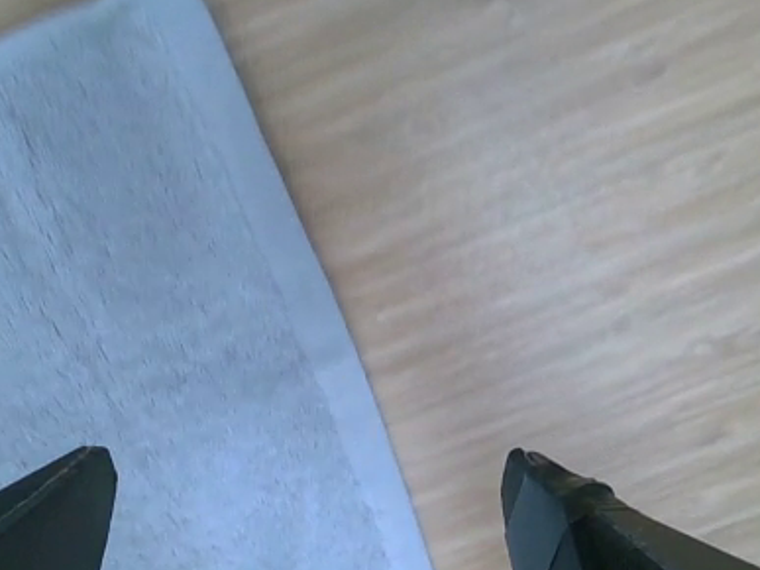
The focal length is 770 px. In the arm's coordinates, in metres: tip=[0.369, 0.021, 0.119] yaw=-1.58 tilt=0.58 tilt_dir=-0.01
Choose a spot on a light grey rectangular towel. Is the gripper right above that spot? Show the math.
Light grey rectangular towel: pixel (36, 252)
Going straight down, the gripper lands at: (308, 335)
Offset right in the image ≈ -0.085 m
Offset up in the image ≈ 0.027 m
Image right, in the arm's axes = (cos(yaw), sin(yaw)) = (cos(-1.58), sin(-1.58)) = (-0.009, -1.000)
Image up, in the arm's axes = (-sin(yaw), cos(yaw)) = (1.000, -0.009)
Move = offset right × image right + offset up × image up = -0.085 × (-0.009, -1.000) + 0.027 × (1.000, -0.009) = (0.028, 0.085) m
New position = tip + move = (0.369, 0.021) + (0.028, 0.085) = (0.397, 0.106) m
Distance to move = √(0.028² + 0.085²) = 0.089 m
Lined up (within 0.02 m)? 0.089 ≥ 0.02, so no
